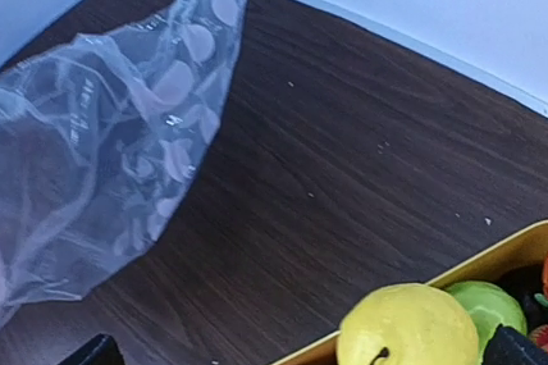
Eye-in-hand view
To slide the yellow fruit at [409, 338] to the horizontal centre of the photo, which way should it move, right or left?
Left.
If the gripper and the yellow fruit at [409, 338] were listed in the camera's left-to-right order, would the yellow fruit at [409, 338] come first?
No.
